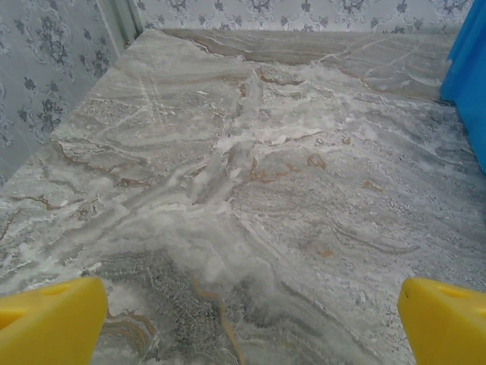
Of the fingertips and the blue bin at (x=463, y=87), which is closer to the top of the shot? the blue bin at (x=463, y=87)
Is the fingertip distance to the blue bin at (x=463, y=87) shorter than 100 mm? no
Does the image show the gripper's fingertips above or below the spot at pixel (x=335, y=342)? above
